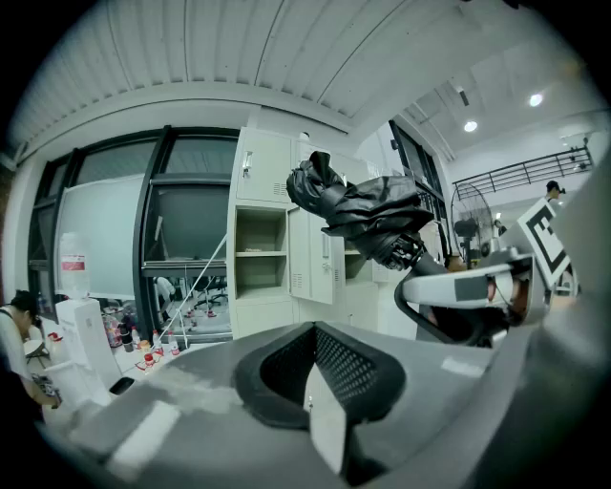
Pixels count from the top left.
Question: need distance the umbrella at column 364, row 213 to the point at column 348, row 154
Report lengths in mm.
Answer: roughly 1770 mm

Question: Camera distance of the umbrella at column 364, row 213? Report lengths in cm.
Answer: roughly 14.1 cm

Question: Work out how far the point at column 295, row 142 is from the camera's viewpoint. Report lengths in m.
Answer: roughly 0.736 m

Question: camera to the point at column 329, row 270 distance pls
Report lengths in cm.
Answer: roughly 50.8 cm

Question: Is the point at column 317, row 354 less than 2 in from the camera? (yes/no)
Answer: no

